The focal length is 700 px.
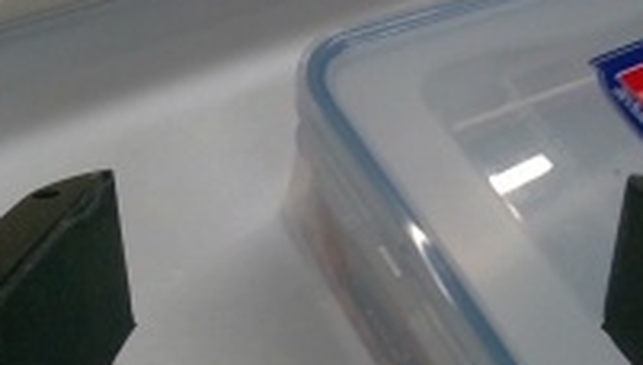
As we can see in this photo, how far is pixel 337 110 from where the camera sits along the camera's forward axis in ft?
0.56

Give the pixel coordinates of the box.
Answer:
(612,187)

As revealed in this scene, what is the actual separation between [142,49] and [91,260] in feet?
0.58

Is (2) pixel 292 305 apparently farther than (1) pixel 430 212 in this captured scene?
Yes

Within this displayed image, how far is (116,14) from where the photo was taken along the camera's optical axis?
26.5 cm

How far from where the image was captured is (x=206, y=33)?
0.27 m

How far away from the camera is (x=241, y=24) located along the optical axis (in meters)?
0.28

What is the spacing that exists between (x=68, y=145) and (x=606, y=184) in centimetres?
16.3

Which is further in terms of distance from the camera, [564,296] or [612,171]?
[612,171]

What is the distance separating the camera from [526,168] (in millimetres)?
167

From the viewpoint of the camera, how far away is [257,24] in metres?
0.28

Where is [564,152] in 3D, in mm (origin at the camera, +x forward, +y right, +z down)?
(171, 60, -7)

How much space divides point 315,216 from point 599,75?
97 mm

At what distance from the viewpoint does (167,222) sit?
0.718ft

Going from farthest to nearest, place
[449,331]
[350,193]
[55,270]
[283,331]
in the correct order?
[283,331], [350,193], [449,331], [55,270]

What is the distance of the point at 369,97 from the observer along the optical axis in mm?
173

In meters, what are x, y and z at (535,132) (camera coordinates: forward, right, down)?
(0.174, 0.053, -0.012)

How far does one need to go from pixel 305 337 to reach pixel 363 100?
0.249 feet
